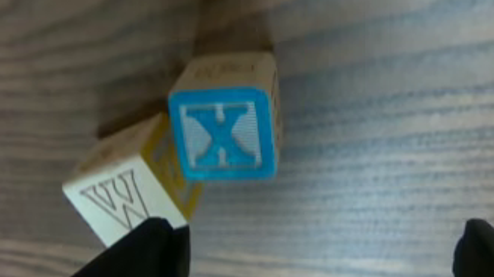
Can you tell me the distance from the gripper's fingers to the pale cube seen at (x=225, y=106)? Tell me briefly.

0.058 m, roughly.

